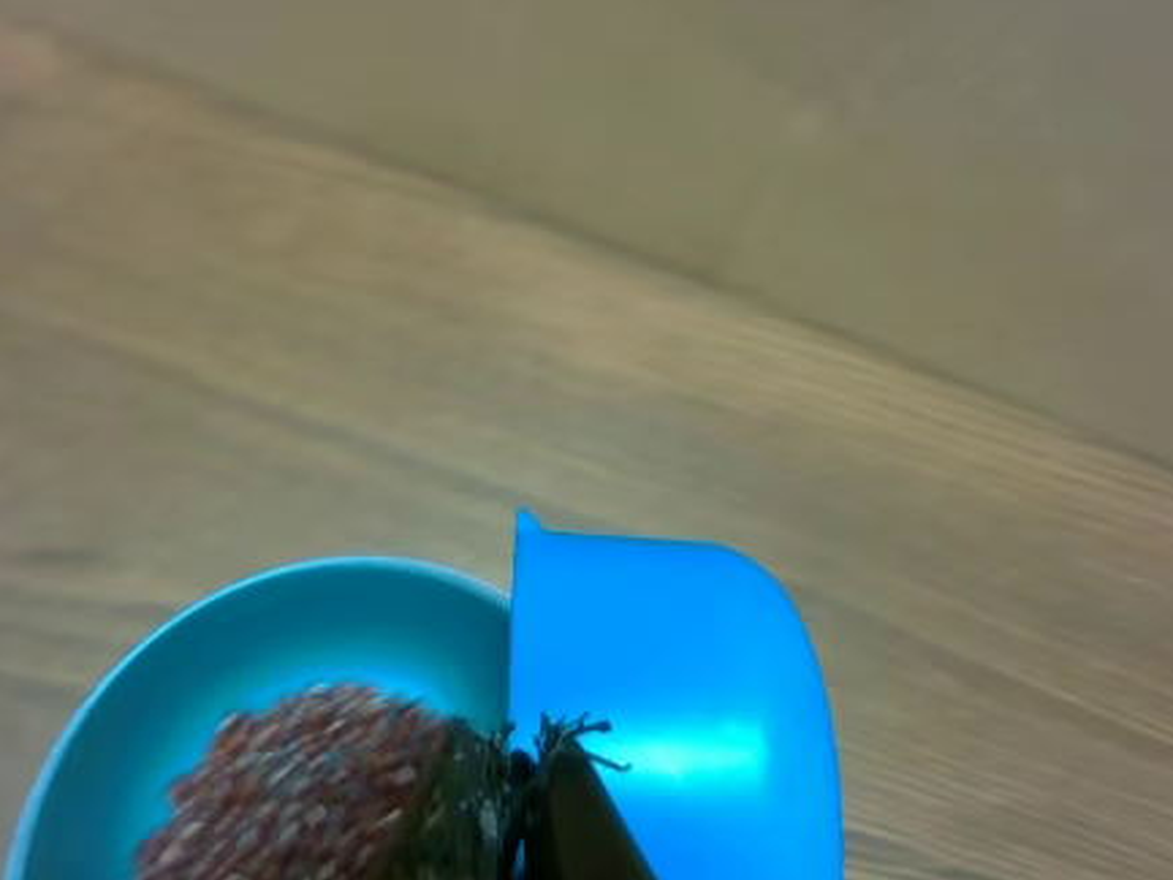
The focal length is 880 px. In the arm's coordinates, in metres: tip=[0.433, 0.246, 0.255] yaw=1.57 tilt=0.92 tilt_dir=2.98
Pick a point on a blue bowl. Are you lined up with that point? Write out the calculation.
Blue bowl: pixel (392, 623)
Spot straight below the gripper: (387, 865)
Gap right in the image: about -0.008 m
Gap up in the image: about 0.071 m
Image right, in the arm's axes = (cos(yaw), sin(yaw)) = (cos(1.57), sin(1.57)) = (0.001, 1.000)
Image up, in the arm's axes = (-sin(yaw), cos(yaw)) = (-1.000, 0.001)
Move = gap right * image right + gap up * image up = -0.008 * (0.001, 1.000) + 0.071 * (-1.000, 0.001) = (-0.071, -0.008) m
Goal = tip + move = (0.433, 0.246) + (-0.071, -0.008) = (0.362, 0.238) m
Distance to move = sqrt((-0.071)^2 + (-0.008)^2) = 0.071 m
Lined up (within 0.02 m)? 0.071 >= 0.02, so no
